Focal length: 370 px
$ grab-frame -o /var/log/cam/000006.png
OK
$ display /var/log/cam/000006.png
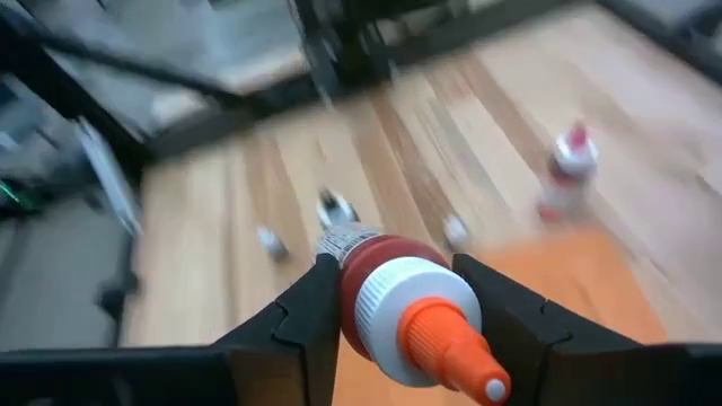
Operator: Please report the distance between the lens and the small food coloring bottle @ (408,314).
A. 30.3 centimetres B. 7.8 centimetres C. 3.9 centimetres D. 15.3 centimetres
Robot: B.
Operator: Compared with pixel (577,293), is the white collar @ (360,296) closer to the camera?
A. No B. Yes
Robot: B.
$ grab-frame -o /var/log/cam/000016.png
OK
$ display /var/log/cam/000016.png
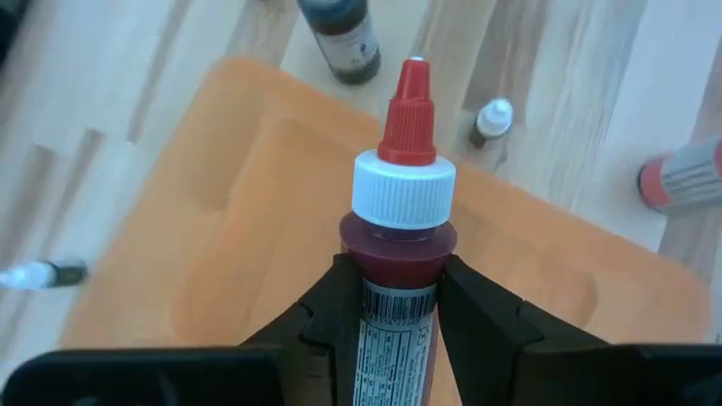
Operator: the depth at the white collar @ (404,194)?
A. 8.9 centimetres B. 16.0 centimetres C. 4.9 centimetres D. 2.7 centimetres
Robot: A.
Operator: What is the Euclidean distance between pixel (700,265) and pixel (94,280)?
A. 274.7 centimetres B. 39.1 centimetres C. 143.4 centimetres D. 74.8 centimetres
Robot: B.
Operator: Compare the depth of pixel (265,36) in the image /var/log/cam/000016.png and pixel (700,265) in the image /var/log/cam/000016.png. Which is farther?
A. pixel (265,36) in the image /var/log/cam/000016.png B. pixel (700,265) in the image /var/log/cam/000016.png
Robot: A.
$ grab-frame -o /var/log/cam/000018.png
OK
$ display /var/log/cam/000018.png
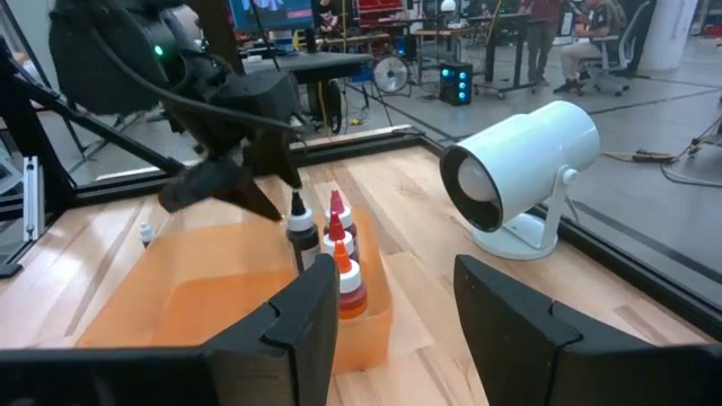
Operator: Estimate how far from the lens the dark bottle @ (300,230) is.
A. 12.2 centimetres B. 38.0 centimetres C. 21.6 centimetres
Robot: B.
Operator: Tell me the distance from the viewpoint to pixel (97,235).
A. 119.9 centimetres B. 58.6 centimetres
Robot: B.
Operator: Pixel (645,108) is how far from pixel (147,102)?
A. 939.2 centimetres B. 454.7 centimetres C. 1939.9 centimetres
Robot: B.
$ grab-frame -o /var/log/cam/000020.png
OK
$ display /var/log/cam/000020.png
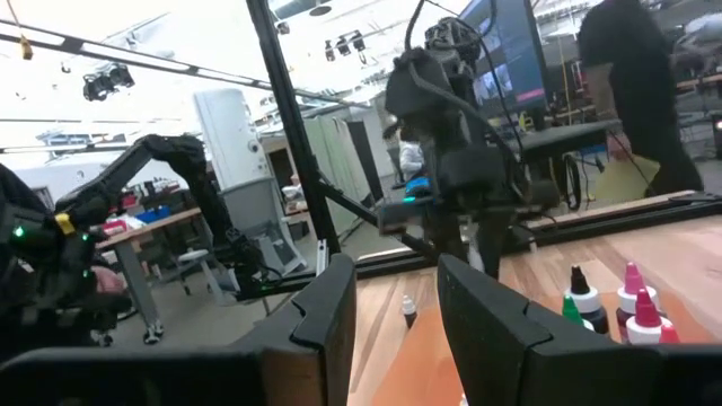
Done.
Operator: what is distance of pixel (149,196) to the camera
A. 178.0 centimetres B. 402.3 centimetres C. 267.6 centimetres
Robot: B.
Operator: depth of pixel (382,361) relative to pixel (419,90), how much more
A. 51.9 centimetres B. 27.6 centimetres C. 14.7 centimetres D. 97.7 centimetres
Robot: C.
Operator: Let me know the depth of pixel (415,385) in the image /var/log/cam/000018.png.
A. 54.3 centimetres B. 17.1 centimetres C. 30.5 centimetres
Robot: C.
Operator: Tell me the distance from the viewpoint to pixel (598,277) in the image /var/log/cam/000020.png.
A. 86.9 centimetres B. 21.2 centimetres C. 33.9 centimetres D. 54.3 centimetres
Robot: D.
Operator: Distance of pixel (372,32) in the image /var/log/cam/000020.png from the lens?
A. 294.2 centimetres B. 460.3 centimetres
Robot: B.
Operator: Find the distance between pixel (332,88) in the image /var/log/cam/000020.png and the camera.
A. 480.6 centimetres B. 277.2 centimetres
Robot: A.
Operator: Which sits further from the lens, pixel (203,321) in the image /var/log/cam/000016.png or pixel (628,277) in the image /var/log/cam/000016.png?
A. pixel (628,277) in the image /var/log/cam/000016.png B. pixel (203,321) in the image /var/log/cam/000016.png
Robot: B.
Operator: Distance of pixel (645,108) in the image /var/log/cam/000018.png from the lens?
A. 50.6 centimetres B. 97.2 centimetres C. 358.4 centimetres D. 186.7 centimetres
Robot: C.
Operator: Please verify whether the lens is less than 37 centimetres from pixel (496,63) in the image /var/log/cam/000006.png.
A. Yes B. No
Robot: B.
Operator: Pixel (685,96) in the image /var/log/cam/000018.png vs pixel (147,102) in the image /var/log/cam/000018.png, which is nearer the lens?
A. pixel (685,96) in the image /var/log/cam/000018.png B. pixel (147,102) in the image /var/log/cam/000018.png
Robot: B.
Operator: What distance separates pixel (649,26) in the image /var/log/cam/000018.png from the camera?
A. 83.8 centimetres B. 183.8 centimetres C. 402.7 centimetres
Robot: C.
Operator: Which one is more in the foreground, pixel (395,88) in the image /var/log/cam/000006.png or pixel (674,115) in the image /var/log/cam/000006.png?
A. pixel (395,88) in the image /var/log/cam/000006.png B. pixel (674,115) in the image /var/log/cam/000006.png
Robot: B.
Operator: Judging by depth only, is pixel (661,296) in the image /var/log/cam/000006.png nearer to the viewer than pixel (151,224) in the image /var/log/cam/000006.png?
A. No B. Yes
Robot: B.
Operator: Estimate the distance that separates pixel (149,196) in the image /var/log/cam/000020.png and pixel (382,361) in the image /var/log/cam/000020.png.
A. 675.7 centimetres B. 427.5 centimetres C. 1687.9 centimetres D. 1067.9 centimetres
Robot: B.
